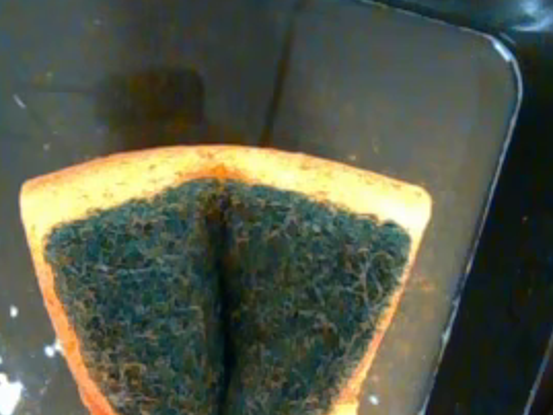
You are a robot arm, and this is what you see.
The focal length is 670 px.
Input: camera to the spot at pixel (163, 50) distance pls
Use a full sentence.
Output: From where the picture was taken, the spot at pixel (163, 50) is about 182 millimeters away.
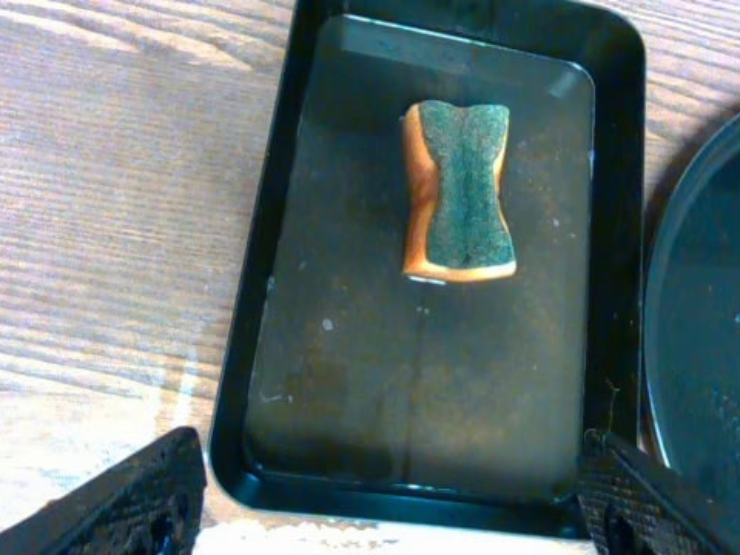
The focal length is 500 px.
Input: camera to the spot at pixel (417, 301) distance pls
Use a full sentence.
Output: From where the picture was taken, the spot at pixel (417, 301) is about 261 millimeters away.
